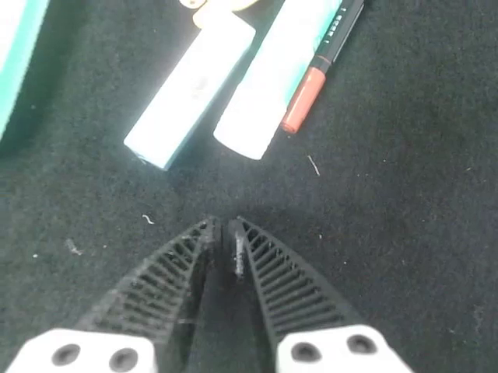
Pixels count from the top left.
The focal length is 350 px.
| the white stick width, estimated | 17 millimeters |
| real length of the white stick | 63 millimeters |
| distance between the orange pen at pixel column 323, row 66 and the white stick at pixel column 191, row 90 | 56 millimeters |
